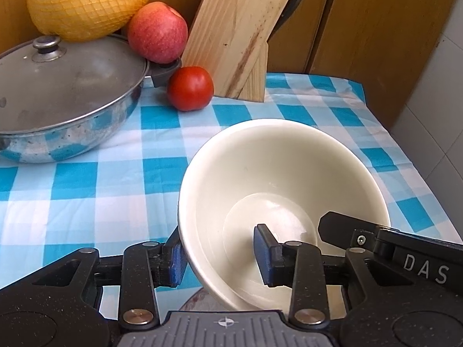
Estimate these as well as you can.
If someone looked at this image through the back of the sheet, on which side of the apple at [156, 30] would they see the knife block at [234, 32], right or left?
left
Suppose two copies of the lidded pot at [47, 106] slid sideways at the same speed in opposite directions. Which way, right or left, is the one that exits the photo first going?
left
